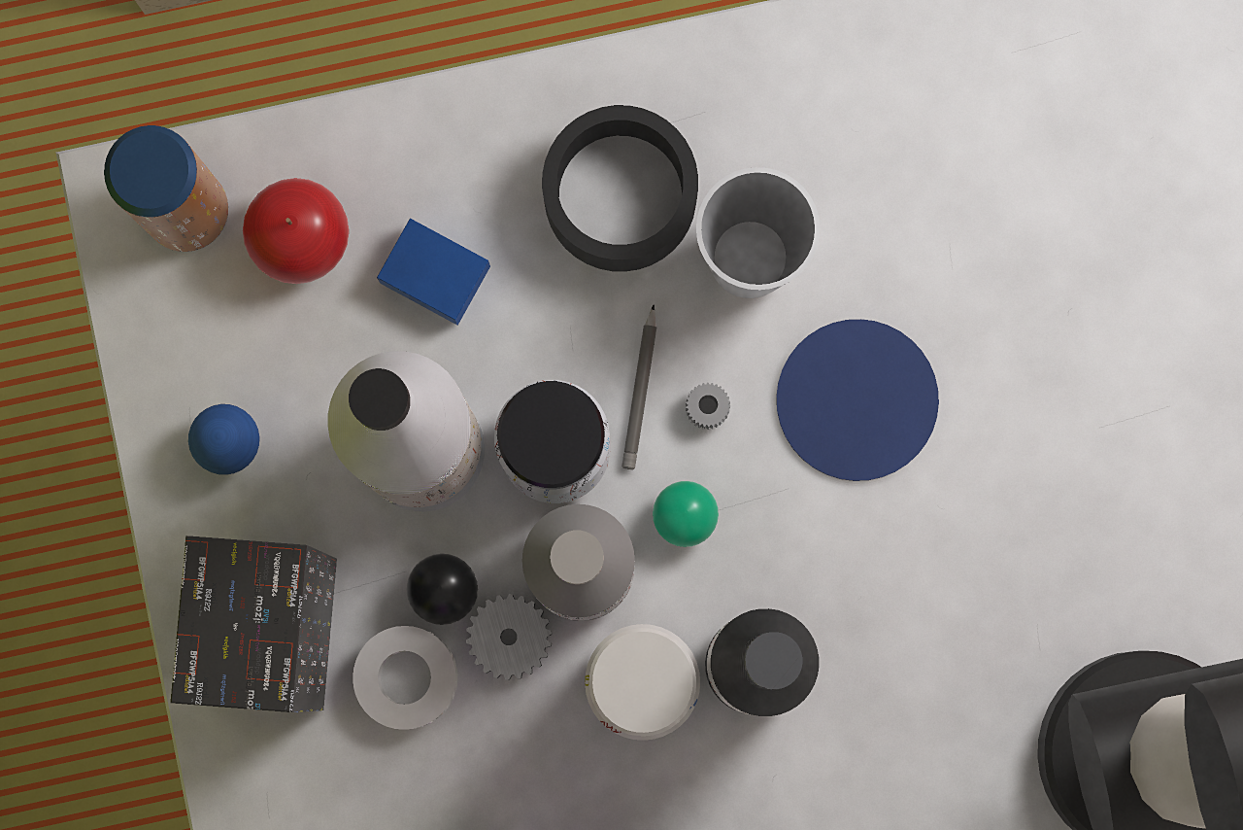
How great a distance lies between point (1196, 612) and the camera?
1687mm

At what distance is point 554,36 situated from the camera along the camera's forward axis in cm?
240.1

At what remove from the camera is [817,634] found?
1687mm

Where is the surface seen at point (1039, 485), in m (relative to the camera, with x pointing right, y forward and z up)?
(0.255, 1.695, -0.043)

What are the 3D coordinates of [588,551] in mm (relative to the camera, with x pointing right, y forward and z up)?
(-18, 1555, -76)

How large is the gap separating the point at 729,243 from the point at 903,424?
154mm

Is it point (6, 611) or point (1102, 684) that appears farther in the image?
point (6, 611)

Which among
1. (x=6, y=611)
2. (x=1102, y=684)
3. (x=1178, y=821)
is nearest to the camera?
(x=1178, y=821)

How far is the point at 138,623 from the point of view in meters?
2.353

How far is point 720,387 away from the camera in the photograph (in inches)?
66.25

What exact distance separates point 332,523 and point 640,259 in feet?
0.813

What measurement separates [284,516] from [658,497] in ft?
0.756

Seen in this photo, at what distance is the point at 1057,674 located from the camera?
168.4 cm

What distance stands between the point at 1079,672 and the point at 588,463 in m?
0.329

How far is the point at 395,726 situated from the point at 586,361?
0.251 m

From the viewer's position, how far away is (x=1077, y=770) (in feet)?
5.236

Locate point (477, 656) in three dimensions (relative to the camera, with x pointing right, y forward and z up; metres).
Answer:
(-0.087, 1.670, -0.145)

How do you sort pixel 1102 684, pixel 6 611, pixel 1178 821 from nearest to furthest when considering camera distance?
pixel 1178 821 < pixel 1102 684 < pixel 6 611

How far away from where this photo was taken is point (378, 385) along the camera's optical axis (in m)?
1.400

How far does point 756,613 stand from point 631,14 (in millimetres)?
976

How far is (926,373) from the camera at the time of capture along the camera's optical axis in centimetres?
169.8

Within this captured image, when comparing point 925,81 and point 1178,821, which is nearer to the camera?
point 1178,821

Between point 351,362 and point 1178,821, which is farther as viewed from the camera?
point 351,362
